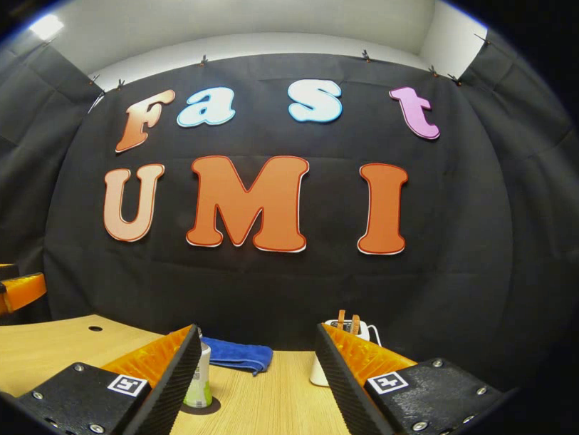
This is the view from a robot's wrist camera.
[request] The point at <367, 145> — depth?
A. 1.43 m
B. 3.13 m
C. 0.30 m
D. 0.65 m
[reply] D.
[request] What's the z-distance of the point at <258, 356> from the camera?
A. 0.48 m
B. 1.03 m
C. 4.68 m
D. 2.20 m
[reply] A.
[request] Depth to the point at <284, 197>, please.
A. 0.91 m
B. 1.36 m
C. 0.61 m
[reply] C.
